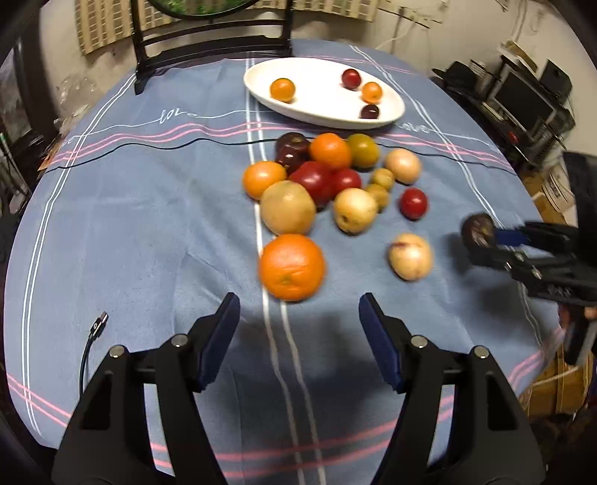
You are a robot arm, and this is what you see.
How far away from the viewer does the surface at (x=180, y=196) sit?

19.7 cm

Estimate how far from the lens the surface at (x=137, y=173) is.

20.6 cm

Is the surface at (x=422, y=406) nearer to the camera than the surface at (x=324, y=101), or the other way round?

the surface at (x=422, y=406)

